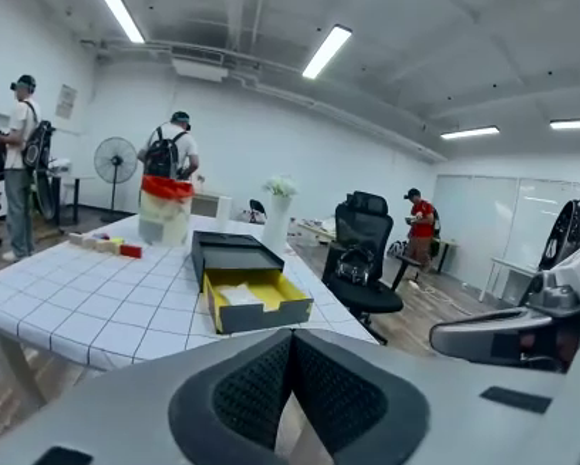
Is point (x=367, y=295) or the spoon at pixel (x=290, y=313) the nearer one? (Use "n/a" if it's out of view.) n/a
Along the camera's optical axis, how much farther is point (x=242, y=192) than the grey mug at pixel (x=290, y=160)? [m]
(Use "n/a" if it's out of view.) n/a
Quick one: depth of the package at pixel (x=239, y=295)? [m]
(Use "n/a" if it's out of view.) roughly 0.46m
